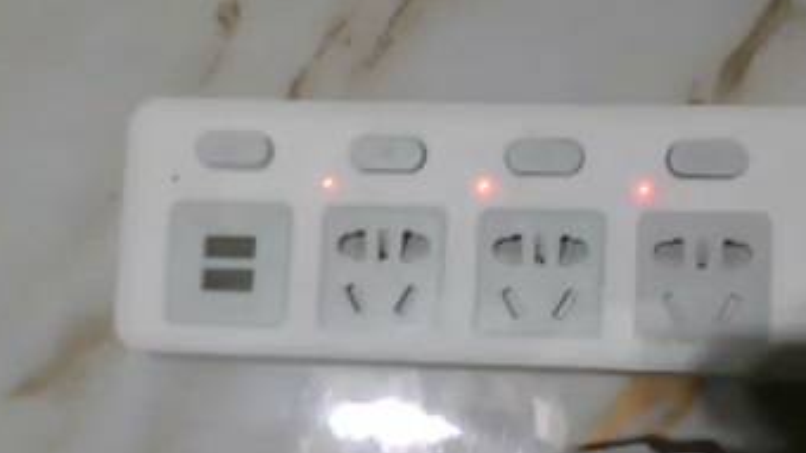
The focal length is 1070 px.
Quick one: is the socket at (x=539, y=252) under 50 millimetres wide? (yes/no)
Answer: Yes
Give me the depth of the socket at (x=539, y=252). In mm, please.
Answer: 280 millimetres
